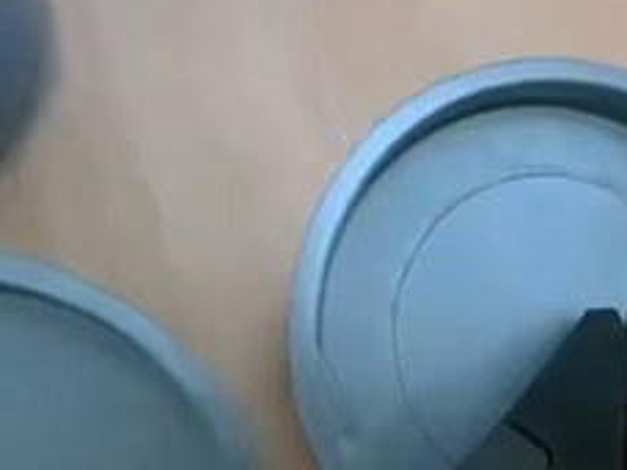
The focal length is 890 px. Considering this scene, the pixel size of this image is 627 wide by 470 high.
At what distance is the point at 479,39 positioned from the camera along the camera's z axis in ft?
0.55

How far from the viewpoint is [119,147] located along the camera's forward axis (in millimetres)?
158

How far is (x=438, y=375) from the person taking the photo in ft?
0.36

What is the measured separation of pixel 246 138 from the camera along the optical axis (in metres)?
0.16

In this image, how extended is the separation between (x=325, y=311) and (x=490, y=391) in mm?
23

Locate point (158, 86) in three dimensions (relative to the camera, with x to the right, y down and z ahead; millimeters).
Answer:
(-25, -25, 161)

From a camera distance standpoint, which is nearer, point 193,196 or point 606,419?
point 606,419

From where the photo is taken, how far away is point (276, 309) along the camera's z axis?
155 mm

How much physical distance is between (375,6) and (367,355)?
0.259 feet

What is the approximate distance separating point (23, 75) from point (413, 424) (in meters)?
0.09

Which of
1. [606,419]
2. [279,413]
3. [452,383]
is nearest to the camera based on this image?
[606,419]

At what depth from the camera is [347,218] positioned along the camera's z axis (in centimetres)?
11.3

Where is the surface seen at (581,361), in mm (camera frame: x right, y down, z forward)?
(26, 13, 86)

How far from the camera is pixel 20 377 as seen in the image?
0.12m

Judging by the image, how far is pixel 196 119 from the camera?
16.0 centimetres

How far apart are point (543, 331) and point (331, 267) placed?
0.03m

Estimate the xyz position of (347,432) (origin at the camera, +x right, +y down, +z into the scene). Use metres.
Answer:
(0.005, 0.024, 0.110)

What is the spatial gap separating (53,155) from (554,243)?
8.5 centimetres

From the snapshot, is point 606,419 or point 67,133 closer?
point 606,419

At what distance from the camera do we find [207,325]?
154mm

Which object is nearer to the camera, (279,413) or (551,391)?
(551,391)

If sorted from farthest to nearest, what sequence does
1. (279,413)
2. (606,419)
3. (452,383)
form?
(279,413), (452,383), (606,419)

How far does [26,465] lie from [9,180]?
55mm
